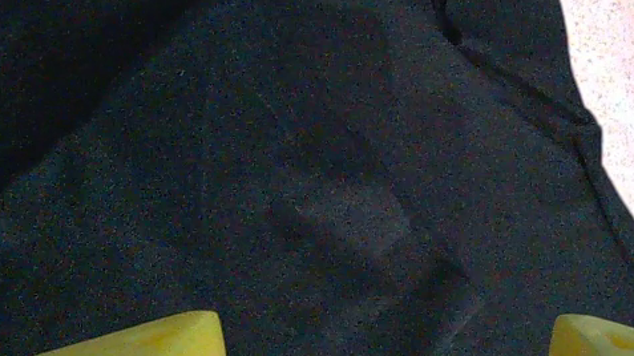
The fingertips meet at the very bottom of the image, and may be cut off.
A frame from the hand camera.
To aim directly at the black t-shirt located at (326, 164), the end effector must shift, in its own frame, down.
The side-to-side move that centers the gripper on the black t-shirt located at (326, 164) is 2.4 cm left.
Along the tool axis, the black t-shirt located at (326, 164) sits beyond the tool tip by 11.0 cm.
